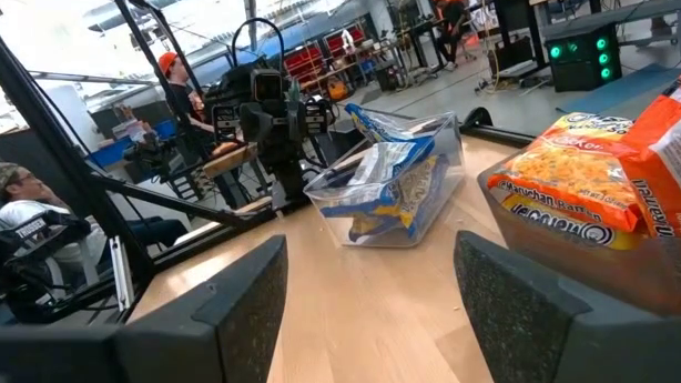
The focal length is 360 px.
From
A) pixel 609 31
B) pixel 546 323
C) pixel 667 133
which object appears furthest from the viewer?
pixel 609 31

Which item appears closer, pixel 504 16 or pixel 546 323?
pixel 546 323

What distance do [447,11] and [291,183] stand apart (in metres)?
4.605

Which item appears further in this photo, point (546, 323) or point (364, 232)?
point (364, 232)

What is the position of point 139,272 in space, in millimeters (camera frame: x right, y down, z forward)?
(-422, 170, 743)

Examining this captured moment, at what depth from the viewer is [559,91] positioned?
10.214 feet

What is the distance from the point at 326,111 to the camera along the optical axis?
615 millimetres

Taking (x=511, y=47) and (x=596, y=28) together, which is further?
(x=511, y=47)

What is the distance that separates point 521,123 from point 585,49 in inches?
33.88

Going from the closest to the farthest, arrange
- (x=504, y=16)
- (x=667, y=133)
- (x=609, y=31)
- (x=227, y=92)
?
(x=667, y=133)
(x=227, y=92)
(x=609, y=31)
(x=504, y=16)

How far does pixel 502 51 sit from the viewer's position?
3.866 meters

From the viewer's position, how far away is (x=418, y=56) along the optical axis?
15.769ft

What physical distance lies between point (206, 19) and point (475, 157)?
4.298 metres

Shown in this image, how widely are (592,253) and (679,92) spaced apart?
125 mm

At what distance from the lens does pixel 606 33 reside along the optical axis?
8.987 feet

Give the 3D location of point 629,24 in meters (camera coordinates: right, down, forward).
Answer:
(2.259, -1.300, 2.805)

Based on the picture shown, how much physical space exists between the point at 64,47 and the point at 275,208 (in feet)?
12.996

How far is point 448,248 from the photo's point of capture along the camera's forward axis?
16.52 inches

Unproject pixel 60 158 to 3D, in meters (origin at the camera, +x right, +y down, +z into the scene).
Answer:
(-0.525, -0.062, 0.662)

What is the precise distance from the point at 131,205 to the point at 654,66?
3.586 m

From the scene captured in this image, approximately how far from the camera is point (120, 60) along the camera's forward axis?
3.735 meters

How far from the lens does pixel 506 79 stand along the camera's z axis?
12.362 feet

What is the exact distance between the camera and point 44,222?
0.755 meters
